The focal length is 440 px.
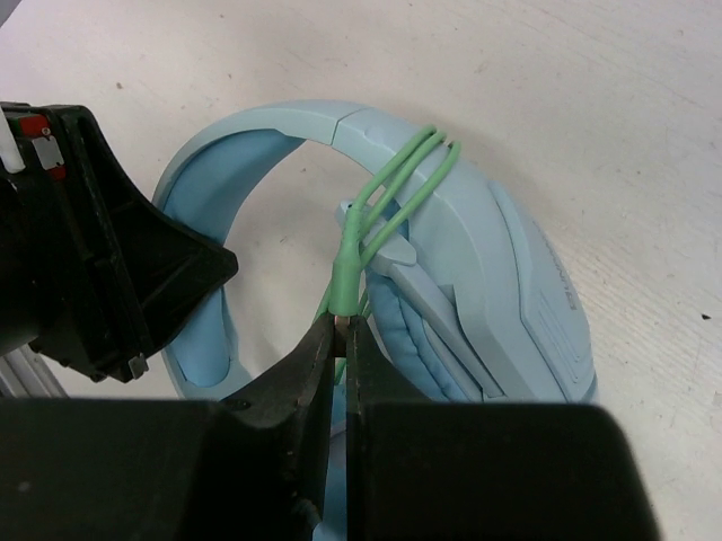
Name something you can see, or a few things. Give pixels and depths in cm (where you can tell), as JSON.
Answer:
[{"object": "headband", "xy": [305, 118], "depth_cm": 16.0}, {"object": "ear cup", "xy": [508, 282], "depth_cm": 13.8}, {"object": "thin pale green cable", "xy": [412, 169]}]

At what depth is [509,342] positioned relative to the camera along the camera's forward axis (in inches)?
5.27

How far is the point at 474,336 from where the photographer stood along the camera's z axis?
13.5 cm

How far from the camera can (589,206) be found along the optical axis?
217mm

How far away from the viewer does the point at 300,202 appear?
27.6 centimetres

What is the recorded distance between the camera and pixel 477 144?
9.43 inches

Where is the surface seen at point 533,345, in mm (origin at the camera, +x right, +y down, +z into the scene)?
(53, 21, 137)

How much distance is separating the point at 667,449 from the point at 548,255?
120 mm

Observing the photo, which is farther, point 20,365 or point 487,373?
point 20,365

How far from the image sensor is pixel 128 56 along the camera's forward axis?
1.124 feet

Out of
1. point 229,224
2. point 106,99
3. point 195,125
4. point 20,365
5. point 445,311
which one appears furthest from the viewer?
point 20,365

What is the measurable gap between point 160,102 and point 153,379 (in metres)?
0.20

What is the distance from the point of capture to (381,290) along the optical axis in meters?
0.14

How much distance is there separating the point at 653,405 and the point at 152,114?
365 mm

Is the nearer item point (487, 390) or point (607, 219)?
point (487, 390)

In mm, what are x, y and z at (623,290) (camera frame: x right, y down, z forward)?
(125, 6, 209)

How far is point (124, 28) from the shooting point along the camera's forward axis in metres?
0.35

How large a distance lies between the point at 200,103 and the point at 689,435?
34.7cm
